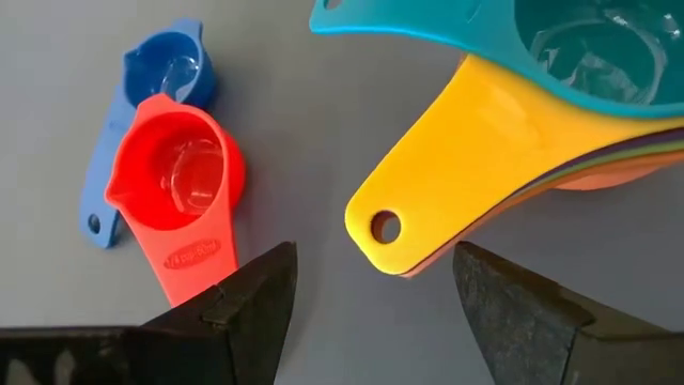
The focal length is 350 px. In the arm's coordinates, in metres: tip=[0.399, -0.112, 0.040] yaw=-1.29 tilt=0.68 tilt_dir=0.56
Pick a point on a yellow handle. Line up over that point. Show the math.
Yellow handle: at (497, 133)
Where the gripper would land: (377, 255)
Offset right in the image ~ 0.036 m
Offset up in the image ~ 0.029 m
Image right, in the arm's axes = (cos(yaw), sin(yaw)) = (cos(-1.29), sin(-1.29)) = (0.277, -0.961)
Image up, in the arm's axes = (-sin(yaw), cos(yaw)) = (0.961, 0.277)
Move = offset right * image right + offset up * image up = 0.036 * (0.277, -0.961) + 0.029 * (0.961, 0.277) = (0.038, -0.027) m
New position = tip + move = (0.399, -0.112) + (0.038, -0.027) = (0.437, -0.139) m
Length of the move = sqrt(0.038**2 + (-0.027)**2) = 0.047 m
Lined up before the move (within 0.02 m)? 0.047 >= 0.02, so no
